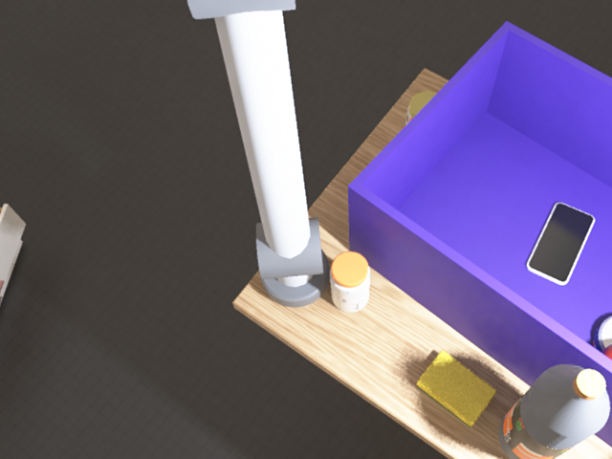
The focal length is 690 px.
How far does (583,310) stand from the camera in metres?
1.11

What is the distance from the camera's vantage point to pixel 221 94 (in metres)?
2.52

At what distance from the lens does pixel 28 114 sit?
2.54 metres

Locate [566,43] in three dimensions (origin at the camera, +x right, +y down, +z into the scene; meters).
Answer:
(0.953, -0.680, 2.521)

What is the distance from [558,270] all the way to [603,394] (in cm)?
36.8

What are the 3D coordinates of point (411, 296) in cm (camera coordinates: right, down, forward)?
(17.4, 11.1, 113.8)

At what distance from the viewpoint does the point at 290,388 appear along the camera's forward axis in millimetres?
2007

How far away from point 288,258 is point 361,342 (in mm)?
198

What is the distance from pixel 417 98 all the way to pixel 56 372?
4.779 feet

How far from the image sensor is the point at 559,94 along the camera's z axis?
3.709 feet

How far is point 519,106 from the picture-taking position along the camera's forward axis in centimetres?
122.2

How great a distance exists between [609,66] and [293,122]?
2.03 metres

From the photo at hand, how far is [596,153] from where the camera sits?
1.17 meters

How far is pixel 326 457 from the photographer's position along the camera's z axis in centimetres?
191.2

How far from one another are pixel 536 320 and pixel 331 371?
0.35 meters

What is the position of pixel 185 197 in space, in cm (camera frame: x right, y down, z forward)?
(-40.5, -10.8, 232.8)

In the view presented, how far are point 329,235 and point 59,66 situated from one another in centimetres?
184.5

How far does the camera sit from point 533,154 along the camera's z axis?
1250 millimetres
